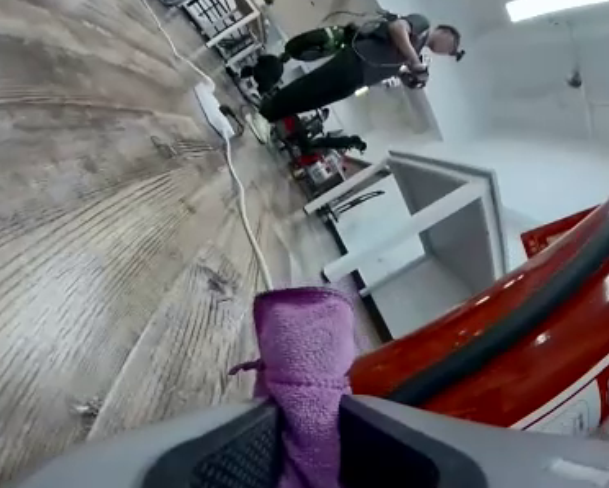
[INFO] closer to camera (pixel (321, 166) vs pixel (228, 333)): pixel (228, 333)
[INFO] 3D dist pixel (228, 333) to pixel (383, 194): 12.2 feet
[INFO] larger camera distance pixel (126, 352) or pixel (341, 226): pixel (341, 226)
[INFO] distance from camera to pixel (493, 99): 9.8 feet
